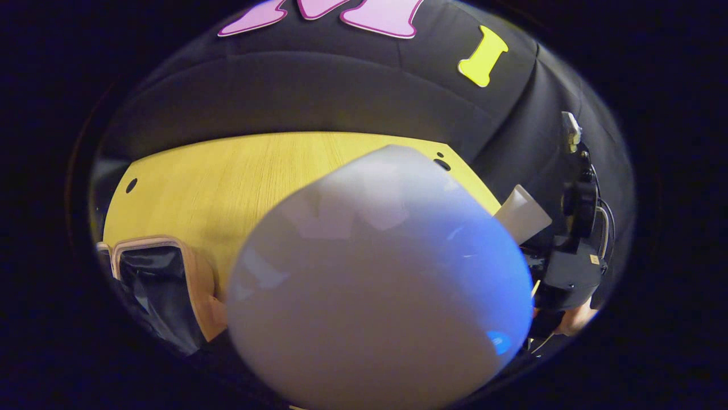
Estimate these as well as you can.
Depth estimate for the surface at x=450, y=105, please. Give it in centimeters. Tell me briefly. The surface at x=450, y=105 sits 38.9cm from the camera.
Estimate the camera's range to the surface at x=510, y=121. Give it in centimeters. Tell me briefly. The camera sees the surface at x=510, y=121 at a depth of 47.5cm.
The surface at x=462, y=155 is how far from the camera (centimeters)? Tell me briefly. The estimated depth of the surface at x=462, y=155 from the camera is 66.0cm.
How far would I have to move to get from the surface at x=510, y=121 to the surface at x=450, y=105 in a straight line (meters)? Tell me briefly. The 3D distance between the surface at x=510, y=121 and the surface at x=450, y=105 comes to 0.356m.
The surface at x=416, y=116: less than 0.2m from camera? No
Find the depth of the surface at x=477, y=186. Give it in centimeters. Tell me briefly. The camera sees the surface at x=477, y=186 at a depth of 47.8cm.
